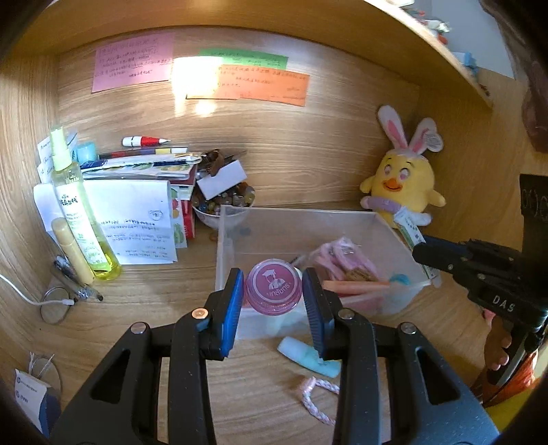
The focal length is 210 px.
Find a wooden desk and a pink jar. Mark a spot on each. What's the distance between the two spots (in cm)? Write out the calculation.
Wooden desk: at (144, 305), depth: about 21.3 cm
Pink jar: at (274, 286), depth: about 11.2 cm
Offset in the image plane: about 17.7 cm
Depth offset = 21.3 - 11.2 = 10.1 cm
Straight-line distance = sqrt(offset in the image plane^2 + depth offset^2) = sqrt(17.7^2 + 10.1^2) = 20.4 cm
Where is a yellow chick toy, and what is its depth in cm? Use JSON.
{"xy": [401, 181], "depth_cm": 36.6}
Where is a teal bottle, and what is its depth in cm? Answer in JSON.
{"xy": [308, 356], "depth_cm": 18.5}
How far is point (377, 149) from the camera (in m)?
0.443
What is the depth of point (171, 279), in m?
0.254
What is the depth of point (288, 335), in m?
0.216
